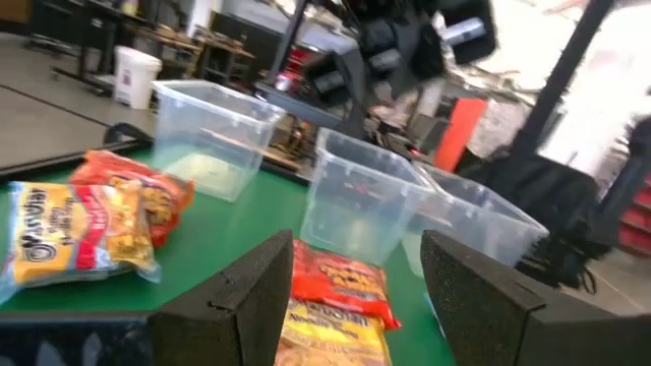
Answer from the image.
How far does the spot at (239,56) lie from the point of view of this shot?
567.9 cm
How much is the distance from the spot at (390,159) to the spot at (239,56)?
570.2 cm
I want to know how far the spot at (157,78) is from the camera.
386.6 cm
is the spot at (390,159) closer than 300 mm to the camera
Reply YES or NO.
NO
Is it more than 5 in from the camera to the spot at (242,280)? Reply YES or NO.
NO
